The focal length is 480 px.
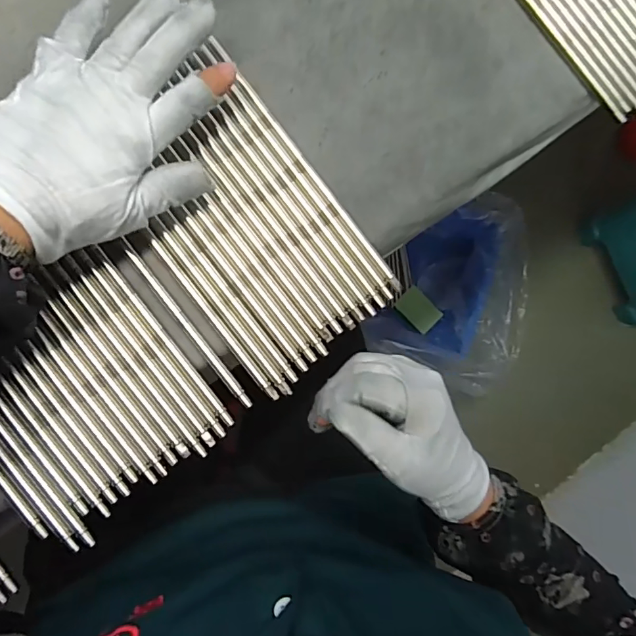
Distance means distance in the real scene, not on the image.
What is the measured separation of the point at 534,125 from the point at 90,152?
282 mm

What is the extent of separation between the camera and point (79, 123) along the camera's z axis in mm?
241

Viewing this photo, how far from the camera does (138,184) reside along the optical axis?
257 millimetres

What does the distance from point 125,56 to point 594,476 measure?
3.880 feet

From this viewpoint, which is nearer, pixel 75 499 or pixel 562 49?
pixel 75 499

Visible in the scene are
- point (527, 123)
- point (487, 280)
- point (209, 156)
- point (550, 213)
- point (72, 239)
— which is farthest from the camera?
point (550, 213)

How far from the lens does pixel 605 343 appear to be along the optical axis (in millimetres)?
1279

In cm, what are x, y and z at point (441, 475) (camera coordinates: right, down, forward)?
(7.2, 9.2, 28.1)

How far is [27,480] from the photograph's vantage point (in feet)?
0.881

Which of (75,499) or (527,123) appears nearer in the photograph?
(75,499)

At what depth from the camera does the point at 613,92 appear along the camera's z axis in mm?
348

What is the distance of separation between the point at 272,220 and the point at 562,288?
1.203 meters

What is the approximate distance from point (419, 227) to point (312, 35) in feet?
0.471

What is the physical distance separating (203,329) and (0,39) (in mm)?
216

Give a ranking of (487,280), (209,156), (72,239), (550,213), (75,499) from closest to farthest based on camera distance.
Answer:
(72,239)
(75,499)
(209,156)
(487,280)
(550,213)

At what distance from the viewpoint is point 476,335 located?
3.257ft

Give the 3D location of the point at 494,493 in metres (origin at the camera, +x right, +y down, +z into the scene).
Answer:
(0.114, 0.114, 0.310)

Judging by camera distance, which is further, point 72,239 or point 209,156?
point 209,156

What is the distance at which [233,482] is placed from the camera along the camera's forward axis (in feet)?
1.450

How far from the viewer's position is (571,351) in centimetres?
134.0

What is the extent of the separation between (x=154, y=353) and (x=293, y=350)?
0.083 m

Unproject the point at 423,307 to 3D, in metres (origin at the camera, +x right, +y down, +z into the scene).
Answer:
(0.233, -0.022, 1.075)

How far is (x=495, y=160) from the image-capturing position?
33.6cm
